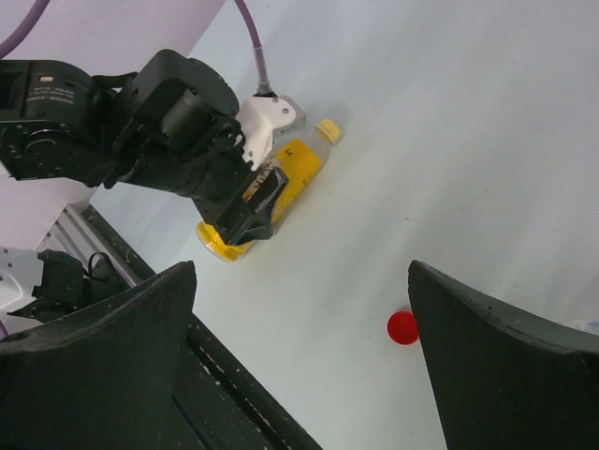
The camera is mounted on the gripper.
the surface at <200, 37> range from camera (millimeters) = 790
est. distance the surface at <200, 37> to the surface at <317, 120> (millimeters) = 451
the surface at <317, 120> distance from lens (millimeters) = 517
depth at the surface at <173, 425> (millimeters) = 444
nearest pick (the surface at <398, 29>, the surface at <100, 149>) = surface at <100, 149>
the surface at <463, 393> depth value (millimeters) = 98
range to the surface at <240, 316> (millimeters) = 463
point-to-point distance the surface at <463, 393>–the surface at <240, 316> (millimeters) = 392
